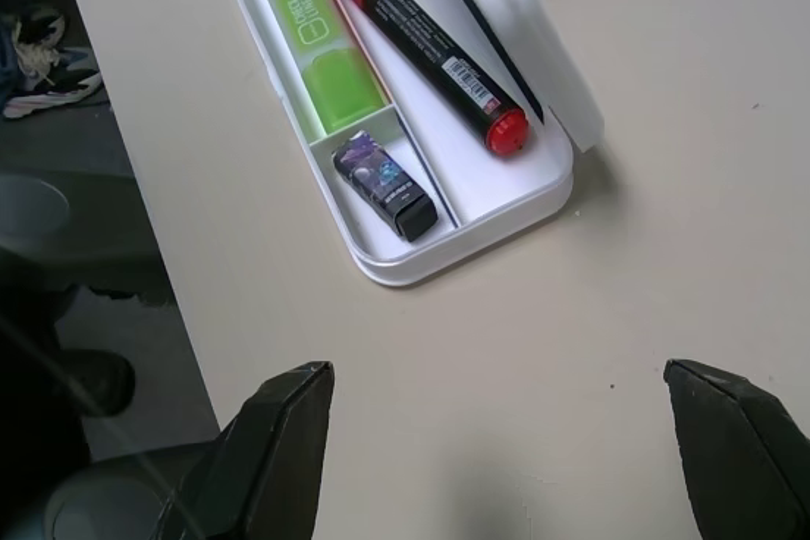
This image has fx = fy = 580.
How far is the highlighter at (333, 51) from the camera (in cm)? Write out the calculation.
Real size ≈ 2.5 cm
Edge pixels: (298, 67), (355, 42)
Apparent size = √((355 - 298)² + (67 - 42)²) = 62 px
Distance from the camera = focal length · real size / apparent size = 580 · 2.5 / 62 = 23.4 cm
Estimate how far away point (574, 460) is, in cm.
18.4
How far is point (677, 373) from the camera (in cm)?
11.7
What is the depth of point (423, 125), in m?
0.226
